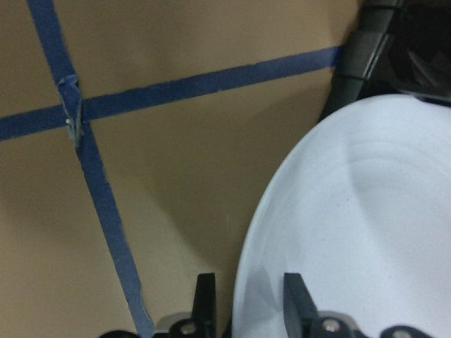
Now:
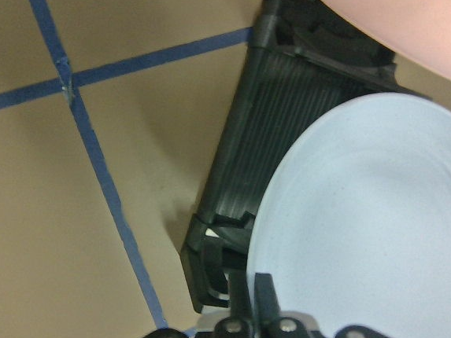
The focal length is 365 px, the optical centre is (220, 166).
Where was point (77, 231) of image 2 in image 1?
[74, 325]
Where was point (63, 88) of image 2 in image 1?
[67, 121]
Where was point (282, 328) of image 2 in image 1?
on the gripper
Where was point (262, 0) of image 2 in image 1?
[359, 9]
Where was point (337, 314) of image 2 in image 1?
out of view
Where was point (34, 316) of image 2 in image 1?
out of view
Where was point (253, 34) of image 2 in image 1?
[344, 56]
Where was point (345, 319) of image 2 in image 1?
out of view
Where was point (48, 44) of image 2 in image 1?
[49, 55]
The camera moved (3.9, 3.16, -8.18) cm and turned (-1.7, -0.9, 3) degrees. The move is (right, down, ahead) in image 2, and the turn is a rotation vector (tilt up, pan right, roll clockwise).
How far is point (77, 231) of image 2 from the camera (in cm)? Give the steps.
Match in image 1: (74, 325)
Lens distortion: small
Corrected for the turn = (74, 325) rotated by (1.7, 0.9, -3) degrees = (90, 318)
Parallax in y = 318 - 231 = 87 px
Pixels from centre = 318 - 166 = 152 px
Depth = (focal length * move down - pixels from centre * move ahead) / parallax = (365 * 3.16 - 152 * (-8.18)) / 87 = (1153.4 - (-1243.36)) / 87 = 2396.76 / 87 = 27.5 cm
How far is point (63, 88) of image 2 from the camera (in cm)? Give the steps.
Match in image 1: (67, 121)
Lens distortion: small
Corrected for the turn = (67, 121) rotated by (1.7, 0.9, -3) degrees = (71, 118)
Parallax in y = 118 - 88 = 30 px
Pixels from centre = 118 - 166 = -48 px
Depth = (focal length * move down - pixels from centre * move ahead) / parallax = (365 * 3.16 - (-48) * (-8.18)) / 30 = (1153.4 - 392.64) / 30 = 760.76 / 30 = 25.4 cm
